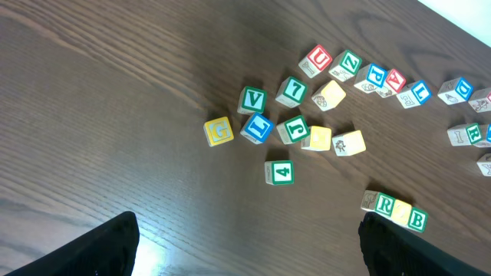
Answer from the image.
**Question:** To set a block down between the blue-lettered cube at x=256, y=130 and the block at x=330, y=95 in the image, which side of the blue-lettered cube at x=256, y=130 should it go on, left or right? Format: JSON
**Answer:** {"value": "right"}

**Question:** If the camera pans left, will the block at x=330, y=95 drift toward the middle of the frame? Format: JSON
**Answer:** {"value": "no"}

